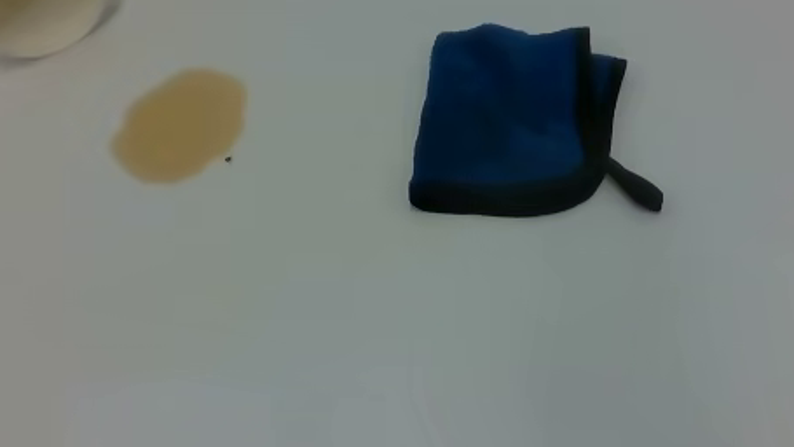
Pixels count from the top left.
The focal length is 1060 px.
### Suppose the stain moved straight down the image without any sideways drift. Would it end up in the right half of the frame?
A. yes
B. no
B

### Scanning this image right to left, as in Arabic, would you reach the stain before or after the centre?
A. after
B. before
A

